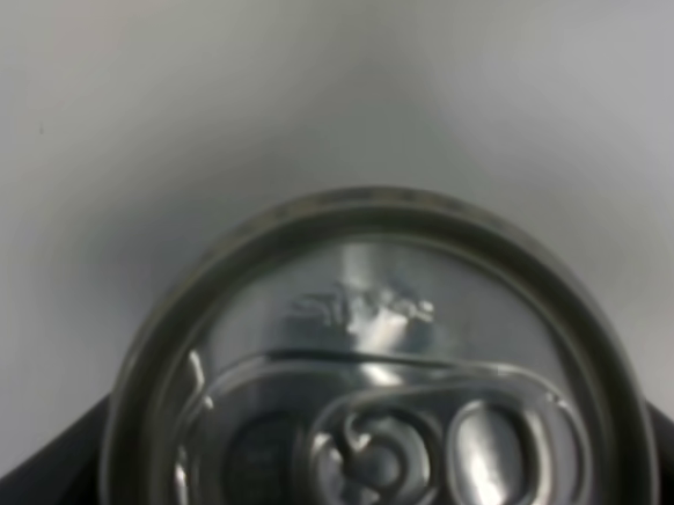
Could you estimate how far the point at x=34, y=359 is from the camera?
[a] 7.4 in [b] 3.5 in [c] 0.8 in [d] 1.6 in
a
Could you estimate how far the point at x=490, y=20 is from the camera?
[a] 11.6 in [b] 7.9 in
b
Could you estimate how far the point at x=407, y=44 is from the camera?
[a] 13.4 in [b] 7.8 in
b
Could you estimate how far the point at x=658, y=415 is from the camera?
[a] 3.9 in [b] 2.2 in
a
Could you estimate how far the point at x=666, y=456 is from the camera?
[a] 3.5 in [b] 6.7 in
a
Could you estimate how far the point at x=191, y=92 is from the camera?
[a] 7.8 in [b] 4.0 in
a
